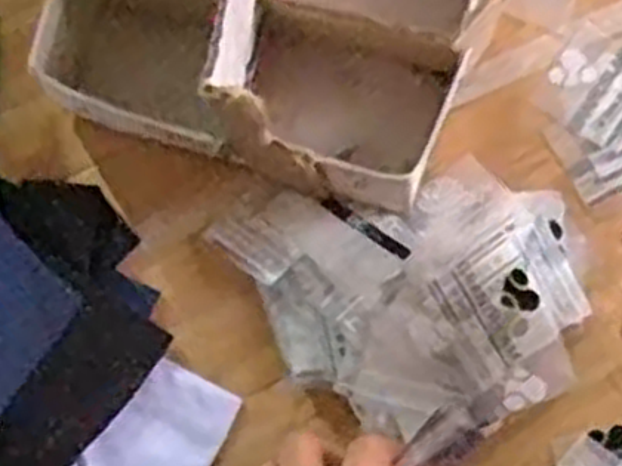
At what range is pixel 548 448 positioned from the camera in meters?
0.53

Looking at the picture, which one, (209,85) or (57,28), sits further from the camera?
(57,28)

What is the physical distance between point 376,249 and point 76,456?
187 millimetres

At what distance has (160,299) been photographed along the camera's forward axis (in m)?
0.57

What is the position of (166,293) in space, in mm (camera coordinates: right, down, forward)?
(-77, 32, 574)

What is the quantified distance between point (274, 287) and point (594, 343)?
167mm

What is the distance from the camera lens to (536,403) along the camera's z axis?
53.9 centimetres

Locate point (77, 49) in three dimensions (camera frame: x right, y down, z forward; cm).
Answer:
(-12.2, -9.6, 57.9)

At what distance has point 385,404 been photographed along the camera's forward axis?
0.53m

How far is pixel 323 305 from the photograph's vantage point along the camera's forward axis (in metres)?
0.54

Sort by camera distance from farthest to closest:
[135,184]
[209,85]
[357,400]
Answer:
[135,184]
[357,400]
[209,85]

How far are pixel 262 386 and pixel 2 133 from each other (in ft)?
0.66

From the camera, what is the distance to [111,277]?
56.7 centimetres

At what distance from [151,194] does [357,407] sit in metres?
0.16

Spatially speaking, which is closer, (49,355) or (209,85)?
(209,85)

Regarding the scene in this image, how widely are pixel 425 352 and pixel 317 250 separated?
7.6 centimetres

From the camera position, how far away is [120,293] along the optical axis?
565mm

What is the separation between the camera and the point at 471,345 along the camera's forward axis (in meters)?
0.54

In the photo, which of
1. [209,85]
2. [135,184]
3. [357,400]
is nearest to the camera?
[209,85]

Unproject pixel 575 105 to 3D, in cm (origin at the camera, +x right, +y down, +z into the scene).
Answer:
(14.4, -6.9, 58.8)

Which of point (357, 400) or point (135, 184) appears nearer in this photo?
point (357, 400)

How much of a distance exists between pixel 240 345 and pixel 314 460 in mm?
102

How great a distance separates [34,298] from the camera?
544mm
